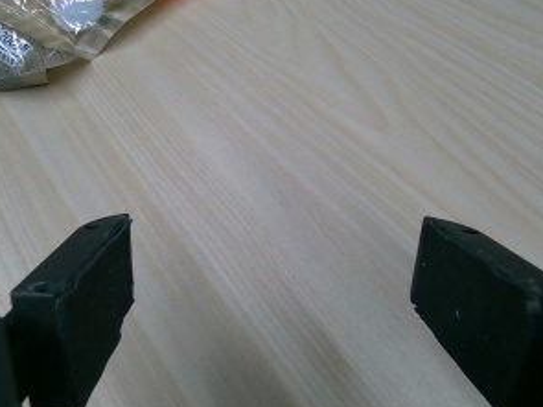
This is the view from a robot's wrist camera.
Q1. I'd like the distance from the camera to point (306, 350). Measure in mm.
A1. 132

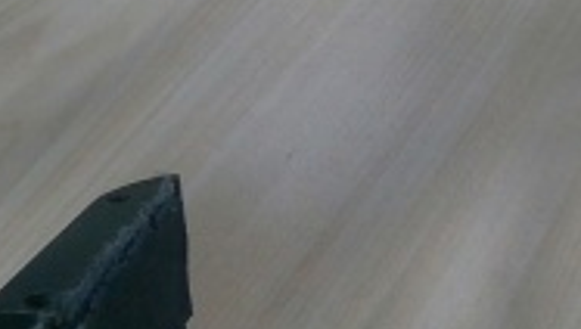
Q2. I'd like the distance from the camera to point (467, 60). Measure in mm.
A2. 186

